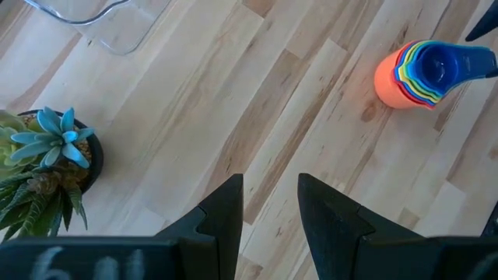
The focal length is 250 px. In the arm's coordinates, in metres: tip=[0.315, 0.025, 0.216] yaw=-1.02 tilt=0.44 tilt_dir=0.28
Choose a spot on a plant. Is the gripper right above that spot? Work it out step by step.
Plant: pixel (45, 160)
Going straight down, the gripper lands at: (237, 170)
Error right in the picture ≈ -0.170 m
Error up in the picture ≈ 0.012 m
Picture right, in the arm's axes = (cos(yaw), sin(yaw)) = (cos(-1.02), sin(-1.02)) = (0.523, -0.852)
Picture up, in the arm's axes = (-sin(yaw), cos(yaw)) = (0.852, 0.523)
Move = error right × picture right + error up × picture up = -0.170 × (0.523, -0.852) + 0.012 × (0.852, 0.523) = (-0.079, 0.151) m
Goal = tip + move = (0.315, 0.025) + (-0.079, 0.151) = (0.236, 0.176) m
Length of the move = √((-0.079)² + 0.151²) = 0.170 m
Lined up (within 0.02 m)? 0.170 ≥ 0.02, so no
